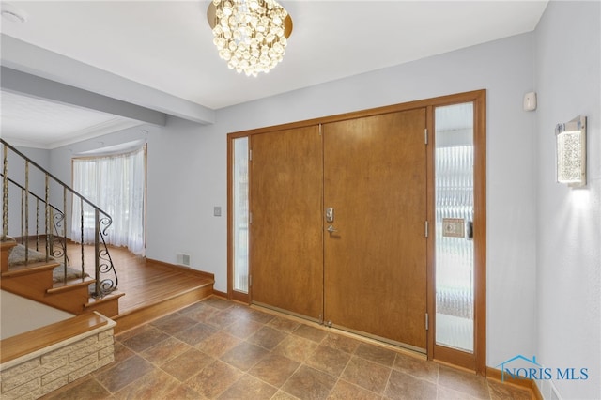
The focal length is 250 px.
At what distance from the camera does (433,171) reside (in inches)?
81.0

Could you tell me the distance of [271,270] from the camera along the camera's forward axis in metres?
2.94

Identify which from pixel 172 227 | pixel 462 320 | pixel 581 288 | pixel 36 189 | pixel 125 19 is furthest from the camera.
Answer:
pixel 36 189

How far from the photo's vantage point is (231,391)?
1.75 meters

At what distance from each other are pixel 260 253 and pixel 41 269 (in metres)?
1.93

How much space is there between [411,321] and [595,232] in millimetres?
1492

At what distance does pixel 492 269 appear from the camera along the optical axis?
1867 millimetres

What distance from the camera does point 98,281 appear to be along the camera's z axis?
2.47 meters

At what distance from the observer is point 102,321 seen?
7.02 ft

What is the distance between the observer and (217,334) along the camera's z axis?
8.10 ft

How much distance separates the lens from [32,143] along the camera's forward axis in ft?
20.9

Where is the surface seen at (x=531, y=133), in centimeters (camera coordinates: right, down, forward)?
(165, -47, 176)

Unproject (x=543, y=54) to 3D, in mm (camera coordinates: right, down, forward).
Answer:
(1568, -937, 1597)

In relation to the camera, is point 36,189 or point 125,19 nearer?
point 125,19

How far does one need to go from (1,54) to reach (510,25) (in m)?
3.60

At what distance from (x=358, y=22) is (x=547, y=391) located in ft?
8.69

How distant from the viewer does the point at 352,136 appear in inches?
95.1

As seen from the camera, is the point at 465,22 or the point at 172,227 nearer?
the point at 465,22

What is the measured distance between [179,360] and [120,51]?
8.58ft

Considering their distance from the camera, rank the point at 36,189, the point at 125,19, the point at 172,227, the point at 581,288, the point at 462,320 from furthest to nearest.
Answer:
the point at 36,189, the point at 172,227, the point at 462,320, the point at 125,19, the point at 581,288

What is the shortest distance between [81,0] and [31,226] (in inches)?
299

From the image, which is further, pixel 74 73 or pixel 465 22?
pixel 74 73

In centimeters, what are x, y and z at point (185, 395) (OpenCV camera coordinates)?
(-79, 135, 171)
